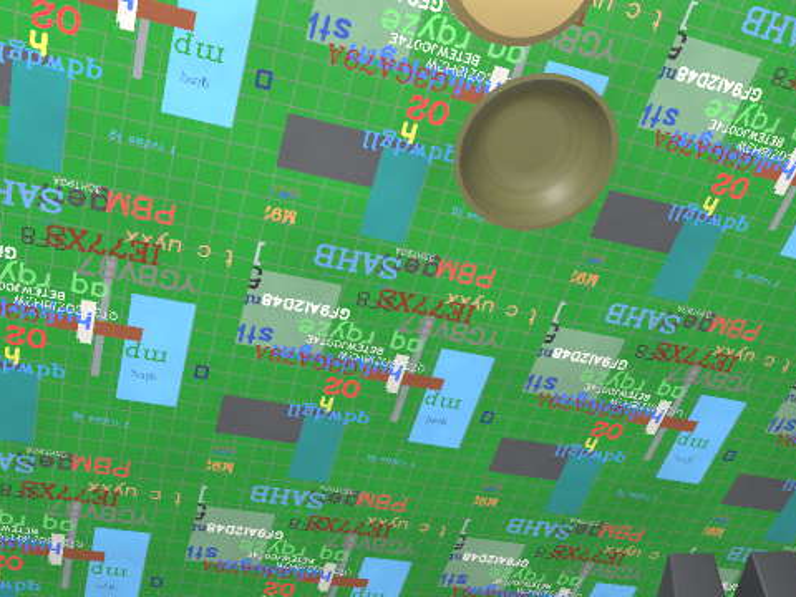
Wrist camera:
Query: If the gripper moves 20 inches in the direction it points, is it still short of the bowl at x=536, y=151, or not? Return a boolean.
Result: False
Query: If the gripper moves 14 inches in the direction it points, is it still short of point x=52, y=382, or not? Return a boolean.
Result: False
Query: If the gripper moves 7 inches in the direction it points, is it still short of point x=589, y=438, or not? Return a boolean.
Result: True
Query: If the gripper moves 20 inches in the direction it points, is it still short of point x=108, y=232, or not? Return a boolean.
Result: False
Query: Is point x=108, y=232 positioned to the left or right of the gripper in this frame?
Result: Left!
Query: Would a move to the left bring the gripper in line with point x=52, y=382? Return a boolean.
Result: True
